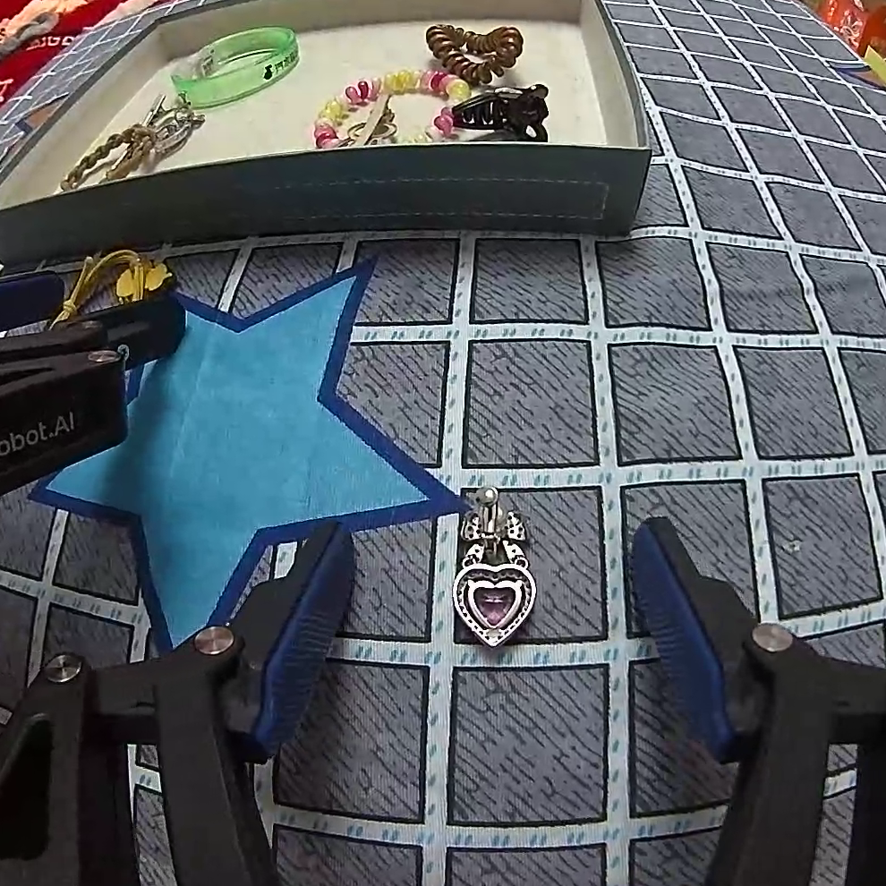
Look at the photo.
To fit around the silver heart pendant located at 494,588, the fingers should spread 16 mm.
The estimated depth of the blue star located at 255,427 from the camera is 140 mm.
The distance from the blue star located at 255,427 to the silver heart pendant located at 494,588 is 77 mm.
